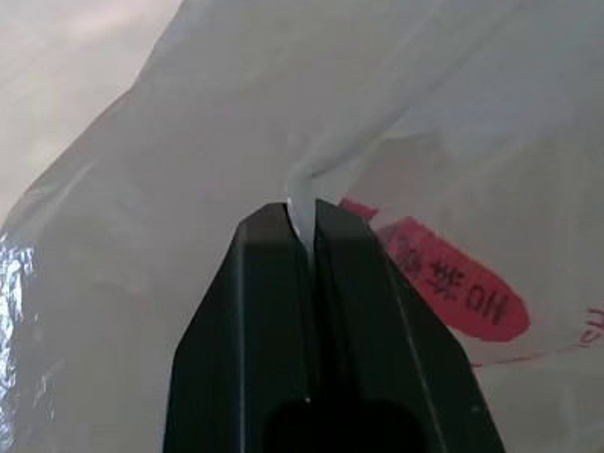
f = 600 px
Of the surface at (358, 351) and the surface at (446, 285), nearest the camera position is the surface at (358, 351).
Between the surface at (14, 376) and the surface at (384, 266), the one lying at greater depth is the surface at (14, 376).
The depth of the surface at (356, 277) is 7.5 centimeters.
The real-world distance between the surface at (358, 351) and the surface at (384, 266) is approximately 1.5 centimeters.
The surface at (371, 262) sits 7.8 centimeters from the camera.
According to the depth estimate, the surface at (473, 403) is 6.6 centimeters from the camera.
